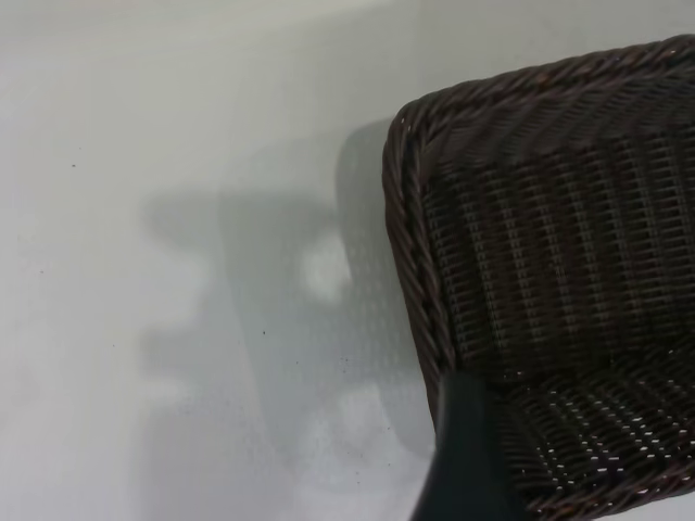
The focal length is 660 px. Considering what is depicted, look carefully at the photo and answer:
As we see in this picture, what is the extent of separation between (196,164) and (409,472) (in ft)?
0.71

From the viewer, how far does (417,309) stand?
28.9 cm

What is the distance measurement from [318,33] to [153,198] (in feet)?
0.44

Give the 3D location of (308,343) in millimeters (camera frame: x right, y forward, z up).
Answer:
(-27, 384, -44)

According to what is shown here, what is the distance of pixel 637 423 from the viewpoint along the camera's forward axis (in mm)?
335

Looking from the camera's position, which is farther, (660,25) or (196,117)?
(660,25)

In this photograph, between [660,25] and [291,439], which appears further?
[660,25]

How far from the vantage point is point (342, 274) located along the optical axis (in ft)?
1.27

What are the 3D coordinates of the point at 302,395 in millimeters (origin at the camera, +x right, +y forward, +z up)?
(-30, 383, -73)

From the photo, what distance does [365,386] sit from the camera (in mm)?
389

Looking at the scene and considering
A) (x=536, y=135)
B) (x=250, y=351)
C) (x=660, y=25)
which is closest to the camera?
(x=536, y=135)

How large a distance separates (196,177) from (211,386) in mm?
119

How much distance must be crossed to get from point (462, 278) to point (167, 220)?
0.17 meters

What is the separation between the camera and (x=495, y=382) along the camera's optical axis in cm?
37.9

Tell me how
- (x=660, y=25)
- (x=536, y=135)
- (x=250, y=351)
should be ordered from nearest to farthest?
(x=536, y=135) < (x=250, y=351) < (x=660, y=25)

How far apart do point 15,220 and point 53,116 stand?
0.198ft

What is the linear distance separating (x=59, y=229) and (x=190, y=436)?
135 mm

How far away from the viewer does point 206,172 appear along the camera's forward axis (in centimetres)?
37.7

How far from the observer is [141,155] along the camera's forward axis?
372mm

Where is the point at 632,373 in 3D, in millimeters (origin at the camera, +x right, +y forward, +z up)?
(156, 378, -60)

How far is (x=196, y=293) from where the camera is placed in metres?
0.38

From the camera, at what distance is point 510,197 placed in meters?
0.38

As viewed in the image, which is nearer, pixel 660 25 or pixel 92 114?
pixel 92 114
